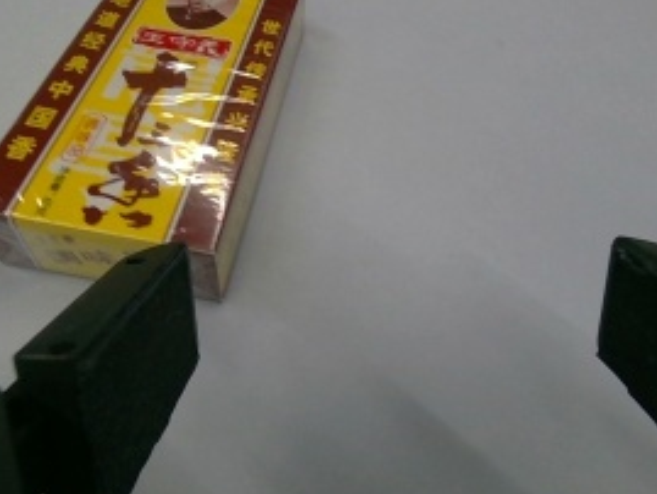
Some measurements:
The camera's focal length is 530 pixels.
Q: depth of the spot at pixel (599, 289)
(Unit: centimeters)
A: ~15.8cm
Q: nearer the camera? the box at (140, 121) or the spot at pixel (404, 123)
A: the box at (140, 121)
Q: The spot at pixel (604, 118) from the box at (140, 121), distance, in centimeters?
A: ~16.7cm
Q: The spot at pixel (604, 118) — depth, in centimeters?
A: ~19.8cm
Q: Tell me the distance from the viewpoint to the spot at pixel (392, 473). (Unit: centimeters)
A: ~12.5cm
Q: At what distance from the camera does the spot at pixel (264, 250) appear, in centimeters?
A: ~15.2cm
